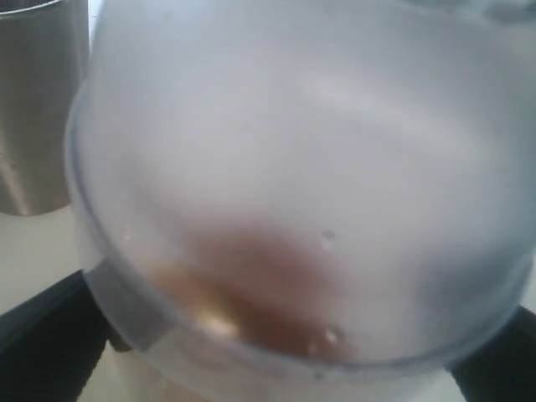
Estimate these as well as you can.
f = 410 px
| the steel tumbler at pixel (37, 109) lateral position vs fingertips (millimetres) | left 96 |
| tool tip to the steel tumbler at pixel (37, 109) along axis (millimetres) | 70 |
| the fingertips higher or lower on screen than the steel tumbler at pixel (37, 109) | lower |
